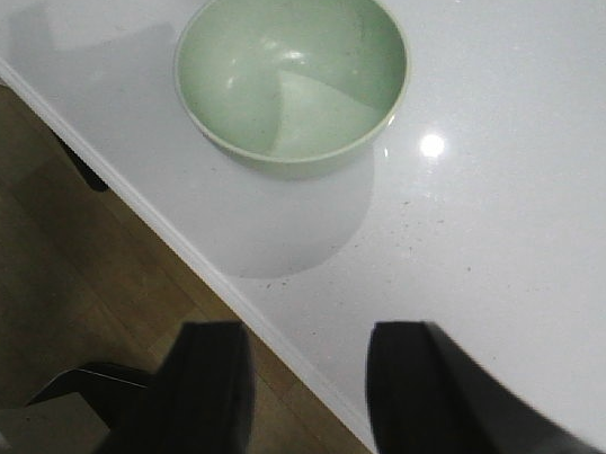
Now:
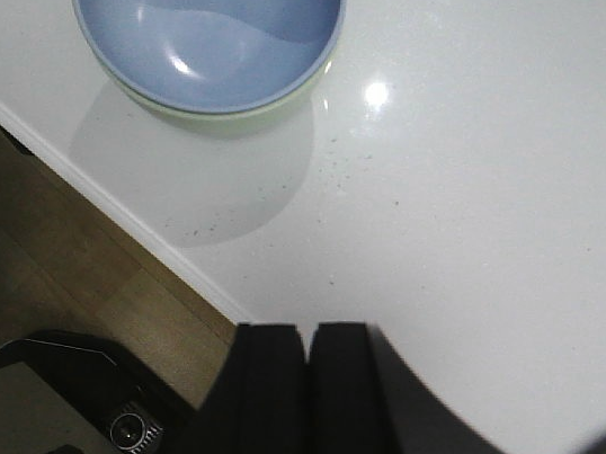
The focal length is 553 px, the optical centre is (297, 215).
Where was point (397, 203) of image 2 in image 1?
[458, 257]
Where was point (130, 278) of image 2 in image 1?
[182, 315]
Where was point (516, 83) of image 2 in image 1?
[581, 145]
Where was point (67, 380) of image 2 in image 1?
[117, 412]
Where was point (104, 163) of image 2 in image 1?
[180, 206]
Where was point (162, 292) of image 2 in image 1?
hidden
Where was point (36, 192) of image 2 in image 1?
[101, 227]
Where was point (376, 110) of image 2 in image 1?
[439, 166]
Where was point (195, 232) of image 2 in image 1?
[260, 275]
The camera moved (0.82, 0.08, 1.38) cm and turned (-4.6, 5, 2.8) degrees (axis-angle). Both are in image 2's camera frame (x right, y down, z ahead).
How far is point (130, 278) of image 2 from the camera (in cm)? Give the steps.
Match in image 1: (182, 315)
Lens distortion: small
Corrected for the turn = (182, 315) rotated by (4.6, -5, -2.8) degrees = (136, 278)
Shift in x = 136 − 130 = 6 px, too small to triangulate
Depth by eye ≈ 107.0 cm
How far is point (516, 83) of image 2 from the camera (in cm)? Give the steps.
Match in image 1: (581, 145)
Lens distortion: small
Corrected for the turn = (581, 145) rotated by (4.6, -5, -2.8) degrees = (521, 91)
Shift in y = 91 − 83 = 8 px, too small to triangulate
Depth by eye ≈ 35.3 cm
